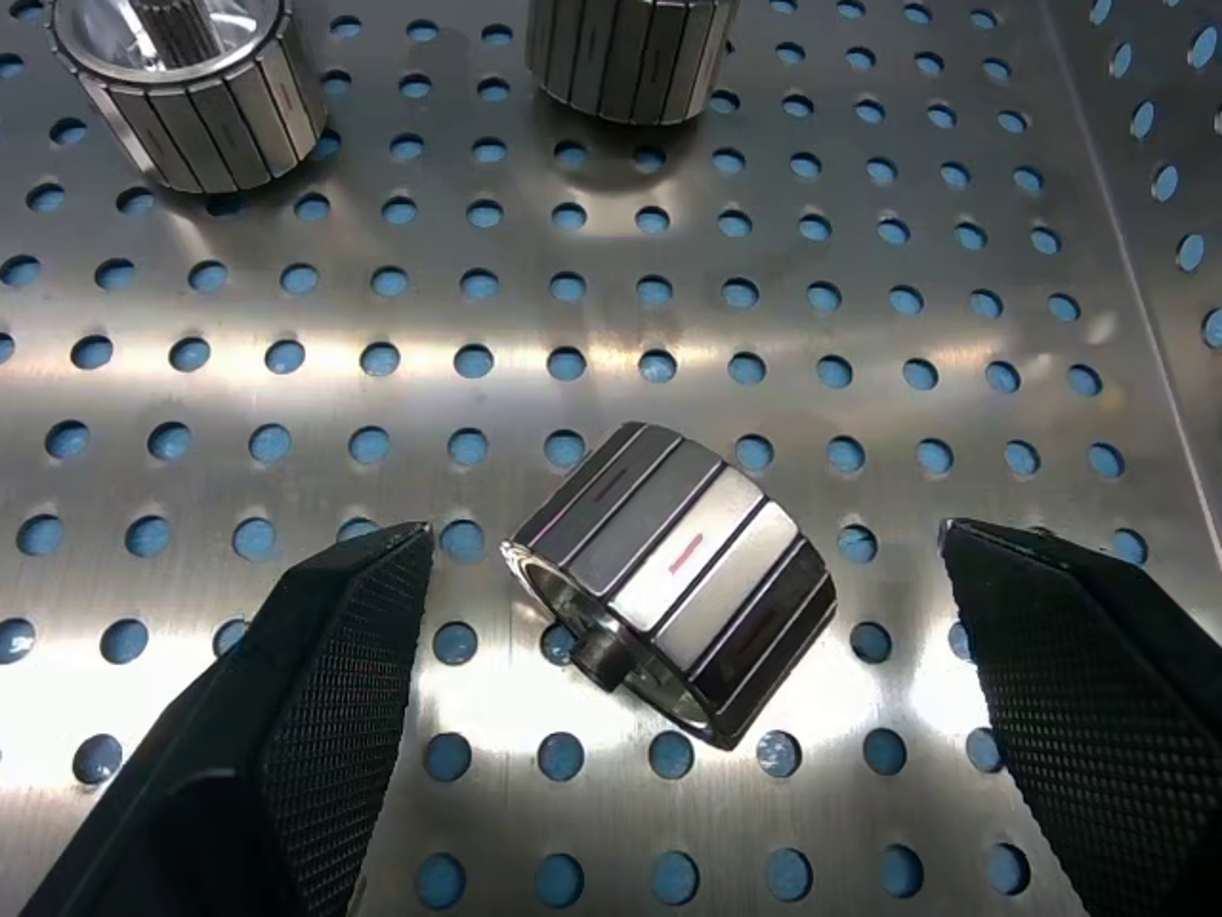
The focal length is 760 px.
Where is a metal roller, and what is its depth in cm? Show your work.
Pixel: (694, 593)
Endpoints: (563, 485), (781, 677)
Span in pixels = sqrt((781 - 563)**2 + (677 - 485)**2) = 290 px
Real span ~ 3.8 cm
Distance = focal length * real span / span in pixels = 760 * 3.8 / 290 = 10.0 cm
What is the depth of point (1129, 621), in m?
0.071
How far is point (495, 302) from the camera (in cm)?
13.9
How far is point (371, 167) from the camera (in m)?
0.149
